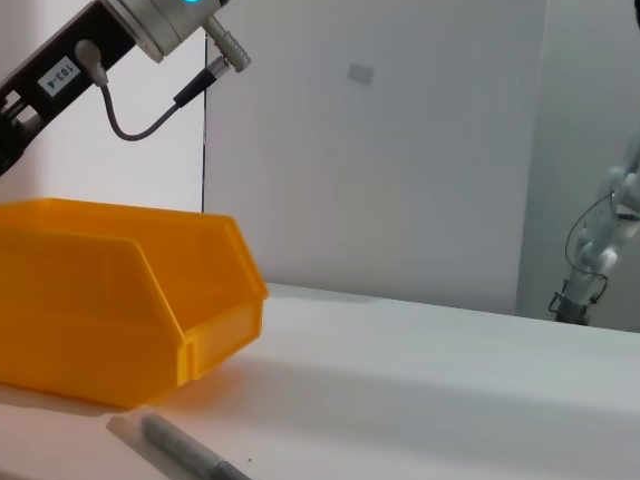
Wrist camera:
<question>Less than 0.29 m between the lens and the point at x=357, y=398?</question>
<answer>no</answer>
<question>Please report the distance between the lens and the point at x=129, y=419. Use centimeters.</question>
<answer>Roughly 44.9 cm from the viewpoint.</answer>
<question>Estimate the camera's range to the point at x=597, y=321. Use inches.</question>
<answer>Approximately 85.2 in.</answer>
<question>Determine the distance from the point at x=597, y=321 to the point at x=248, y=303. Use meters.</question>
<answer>Approximately 1.896 m.</answer>
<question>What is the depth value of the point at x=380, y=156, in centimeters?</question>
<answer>About 81.3 cm from the camera.</answer>
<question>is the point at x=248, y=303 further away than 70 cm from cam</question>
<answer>no</answer>
